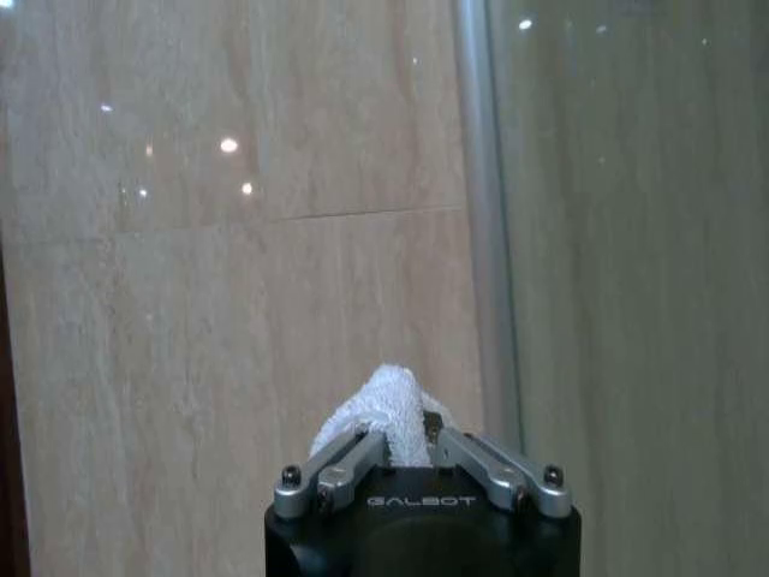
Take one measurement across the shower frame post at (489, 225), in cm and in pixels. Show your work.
True size ~ 4.6 cm
Edges: (469, 227), (505, 224)
Size in pixels = sqrt((505 - 469)**2 + (227 - 224)**2) = 36 px
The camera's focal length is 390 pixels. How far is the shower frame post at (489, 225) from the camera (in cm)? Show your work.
Distance = focal length * true size / size in pixels = 390 * 4.6 / 36 = 49.8 cm
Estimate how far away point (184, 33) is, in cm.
44.0
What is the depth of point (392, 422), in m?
0.170
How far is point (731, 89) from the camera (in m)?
0.648
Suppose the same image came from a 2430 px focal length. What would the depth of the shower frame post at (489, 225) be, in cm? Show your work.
Distance = focal length * true size / size in pixels = 2430 * 4.6 / 36 = 310.5 cm
